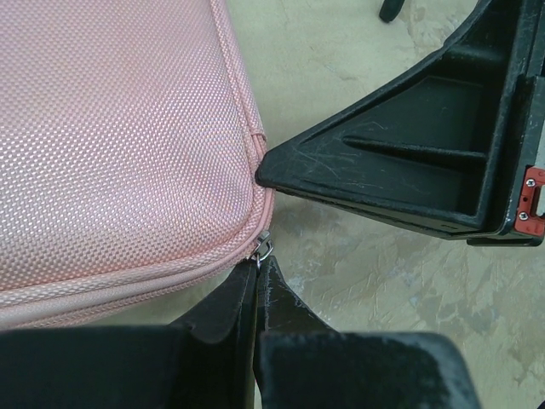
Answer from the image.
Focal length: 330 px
Could you tell me how far apart point [264, 320] and point [133, 184] really are, in cm? Tell me briefly.
As the crow flies, point [264, 320] to point [133, 184] is 6.1 cm.
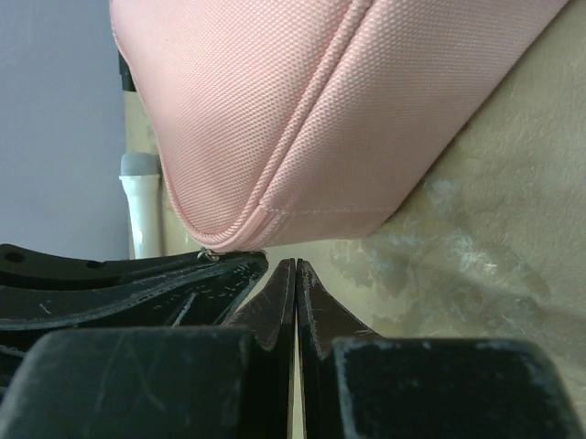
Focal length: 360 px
Could you tell me how far apart point [223, 37] and point [338, 323] really are, in cm? Tell me briefly.
As the crow flies, point [223, 37] to point [338, 323] is 10.1 cm.
